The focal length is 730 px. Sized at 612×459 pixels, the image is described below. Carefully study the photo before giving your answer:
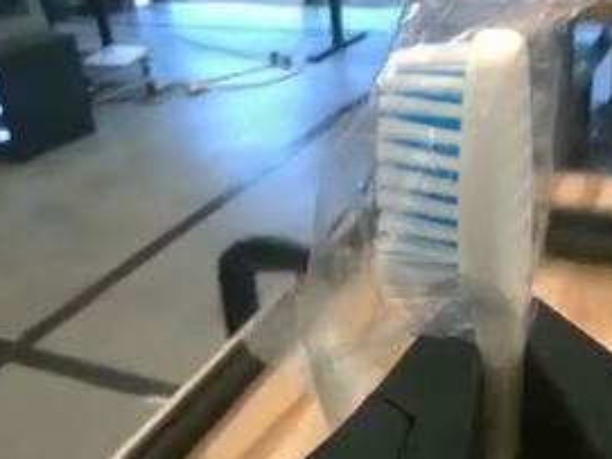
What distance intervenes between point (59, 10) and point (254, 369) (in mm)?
4216

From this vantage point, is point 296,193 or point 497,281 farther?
point 296,193

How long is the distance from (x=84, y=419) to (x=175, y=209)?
1.145m

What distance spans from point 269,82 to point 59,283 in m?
2.143

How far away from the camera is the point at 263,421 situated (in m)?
0.489

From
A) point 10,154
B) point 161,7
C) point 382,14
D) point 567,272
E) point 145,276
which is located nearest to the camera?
point 567,272

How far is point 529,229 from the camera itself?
8.8cm

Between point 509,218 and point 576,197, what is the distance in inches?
25.89

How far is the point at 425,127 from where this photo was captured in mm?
90

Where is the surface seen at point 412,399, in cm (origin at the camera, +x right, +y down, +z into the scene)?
(1.1, 1.7, 7.3)

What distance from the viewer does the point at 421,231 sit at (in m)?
0.091

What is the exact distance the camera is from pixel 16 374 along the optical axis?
2064mm

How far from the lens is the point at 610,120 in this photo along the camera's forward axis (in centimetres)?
275.3

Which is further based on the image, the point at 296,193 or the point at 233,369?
the point at 296,193

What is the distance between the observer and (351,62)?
4457 millimetres

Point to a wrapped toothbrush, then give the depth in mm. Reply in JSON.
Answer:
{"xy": [459, 141], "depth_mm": 87}

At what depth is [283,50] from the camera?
15.003 feet

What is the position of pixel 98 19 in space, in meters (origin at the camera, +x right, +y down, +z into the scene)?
(-1.208, -1.253, 4.535)
